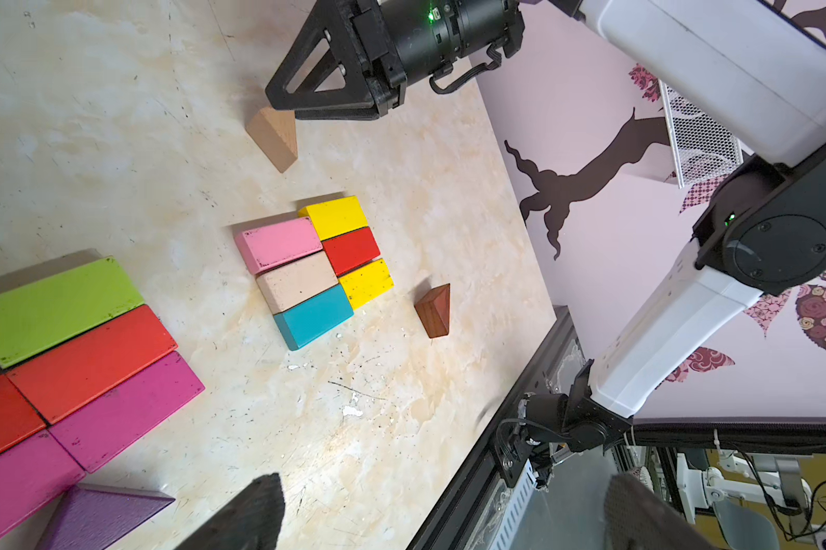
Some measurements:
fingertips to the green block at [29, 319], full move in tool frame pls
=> 19.7 cm to the left, 0.5 cm up and 8.3 cm forward in the gripper frame.
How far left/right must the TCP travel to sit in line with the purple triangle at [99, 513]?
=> Best guess: 15.9 cm to the left.
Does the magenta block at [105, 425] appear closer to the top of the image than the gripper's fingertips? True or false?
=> True.
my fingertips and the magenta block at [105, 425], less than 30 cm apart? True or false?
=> true
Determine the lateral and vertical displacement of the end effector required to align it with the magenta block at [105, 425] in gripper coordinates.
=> The in-plane displacement from the gripper axis to the magenta block at [105, 425] amounts to 17.3 cm to the left and 4.8 cm down.
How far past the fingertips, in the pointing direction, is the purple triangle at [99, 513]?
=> 4.0 cm or so.
